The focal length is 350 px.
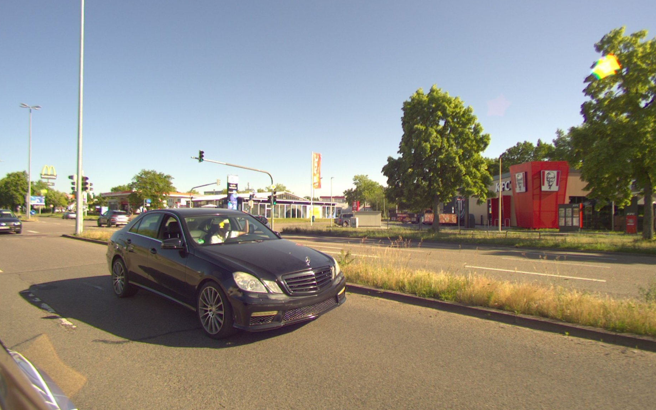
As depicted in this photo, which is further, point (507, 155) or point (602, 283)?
point (507, 155)

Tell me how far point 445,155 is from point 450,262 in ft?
52.3

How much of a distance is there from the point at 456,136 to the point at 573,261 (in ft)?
50.2

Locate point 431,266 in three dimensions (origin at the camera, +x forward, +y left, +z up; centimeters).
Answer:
(991, -286, -165)

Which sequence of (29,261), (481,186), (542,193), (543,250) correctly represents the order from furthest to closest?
1. (542,193)
2. (481,186)
3. (543,250)
4. (29,261)

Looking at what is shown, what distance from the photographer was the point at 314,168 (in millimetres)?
44341

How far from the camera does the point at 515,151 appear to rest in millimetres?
76081

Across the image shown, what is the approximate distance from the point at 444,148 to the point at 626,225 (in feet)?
66.6

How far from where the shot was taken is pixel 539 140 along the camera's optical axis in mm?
73912

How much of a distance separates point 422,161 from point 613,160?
443 inches

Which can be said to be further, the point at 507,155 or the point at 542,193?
the point at 507,155

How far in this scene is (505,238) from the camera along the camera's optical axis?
23.5 metres

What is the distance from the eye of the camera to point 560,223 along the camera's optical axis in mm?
30671

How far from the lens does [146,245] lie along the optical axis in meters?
5.12

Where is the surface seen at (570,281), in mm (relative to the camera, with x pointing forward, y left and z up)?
(7875, -5320, -1624)

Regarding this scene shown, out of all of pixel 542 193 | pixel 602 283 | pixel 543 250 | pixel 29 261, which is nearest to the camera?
pixel 602 283

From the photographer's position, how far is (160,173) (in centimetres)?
6304

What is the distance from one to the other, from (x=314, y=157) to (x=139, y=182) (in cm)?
3500

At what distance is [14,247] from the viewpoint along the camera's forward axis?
45.7ft

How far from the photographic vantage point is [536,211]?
105ft

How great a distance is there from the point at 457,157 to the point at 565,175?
583 inches

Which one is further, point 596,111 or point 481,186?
point 481,186

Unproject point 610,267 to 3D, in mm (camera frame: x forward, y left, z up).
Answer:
(10691, -8411, -1811)
